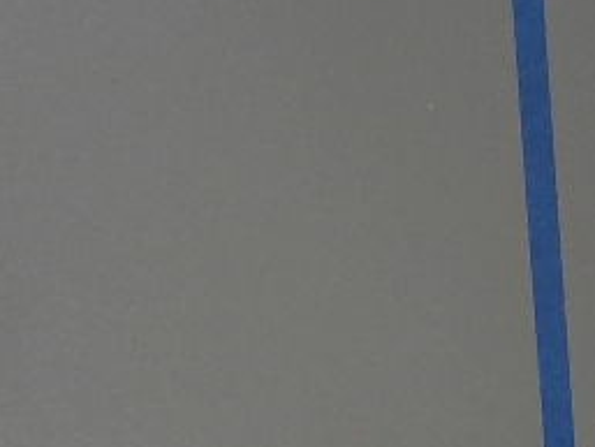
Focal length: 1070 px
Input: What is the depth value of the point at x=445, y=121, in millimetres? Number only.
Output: 346
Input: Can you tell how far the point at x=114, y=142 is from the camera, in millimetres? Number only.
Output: 360
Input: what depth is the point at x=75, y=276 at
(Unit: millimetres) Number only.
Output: 361
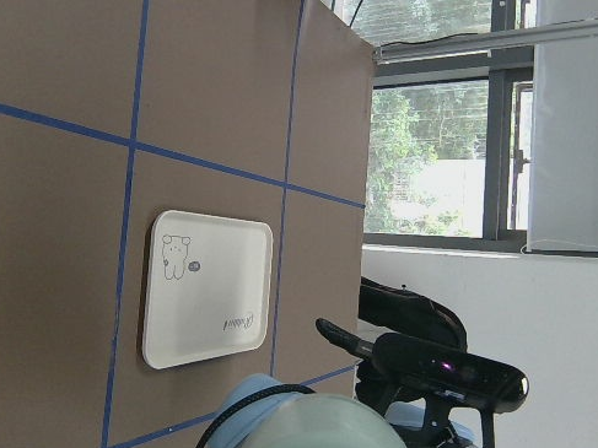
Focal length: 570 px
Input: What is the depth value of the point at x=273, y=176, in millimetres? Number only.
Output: 1047
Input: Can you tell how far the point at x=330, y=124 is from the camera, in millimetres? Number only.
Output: 1245
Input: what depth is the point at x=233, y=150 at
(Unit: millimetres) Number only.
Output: 937
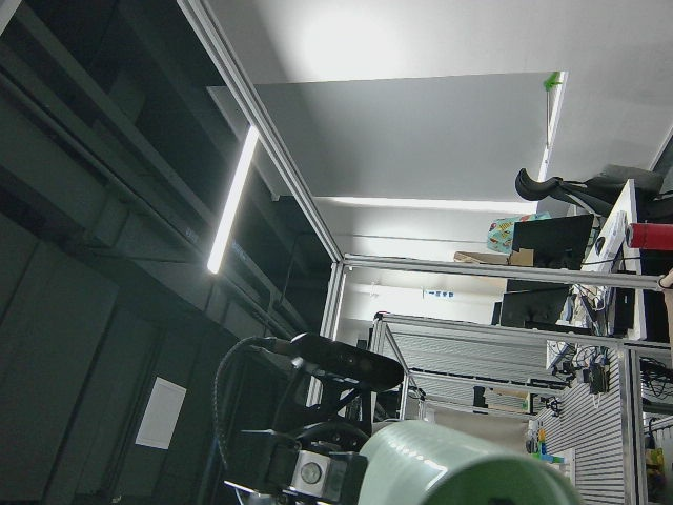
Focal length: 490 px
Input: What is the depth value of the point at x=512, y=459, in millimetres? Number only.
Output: 180
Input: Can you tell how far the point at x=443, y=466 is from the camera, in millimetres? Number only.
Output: 166
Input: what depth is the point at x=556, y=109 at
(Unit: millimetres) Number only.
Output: 3439
